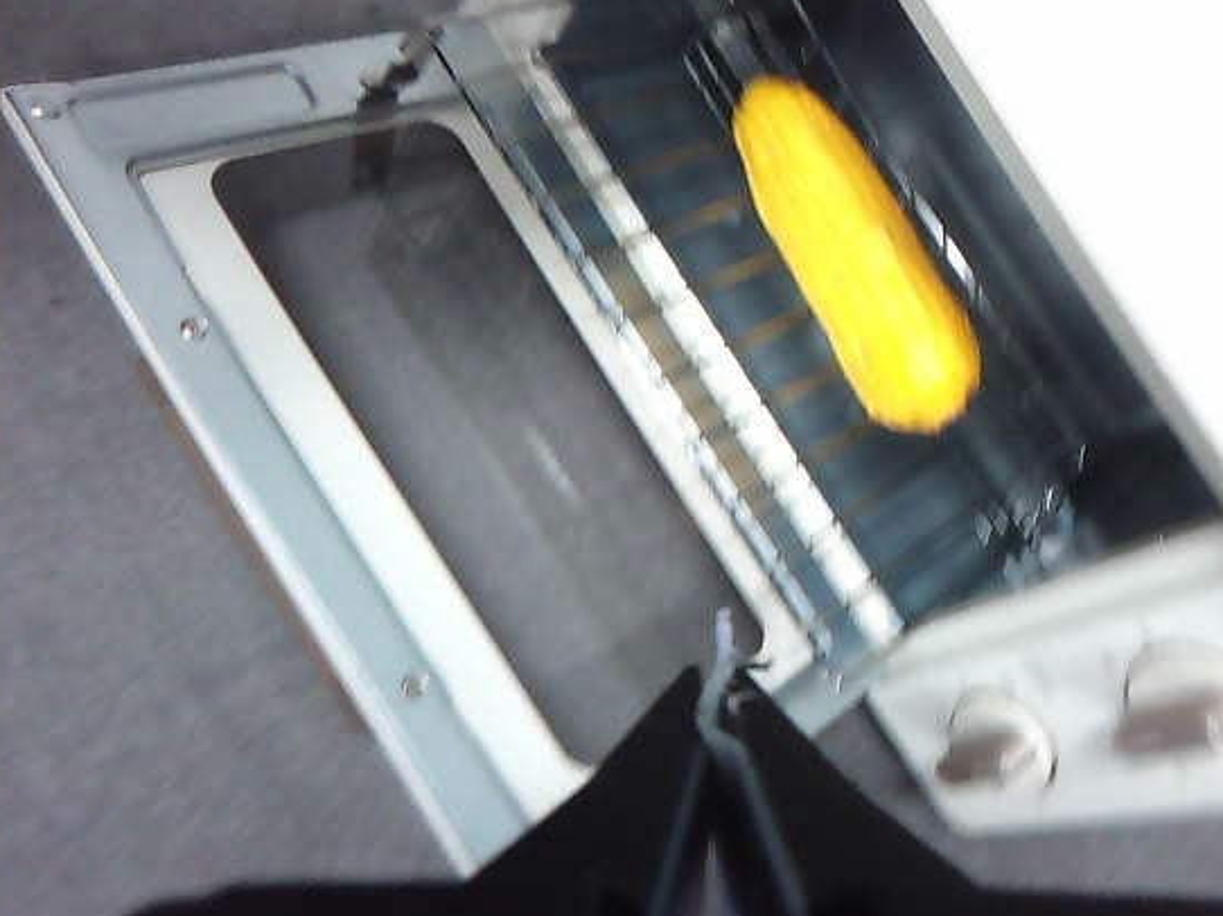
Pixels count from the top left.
camera-to-yellow corn seen at 896,328 distance (m): 0.333
breadth of the yellow corn seen at 896,328 (m): 0.045
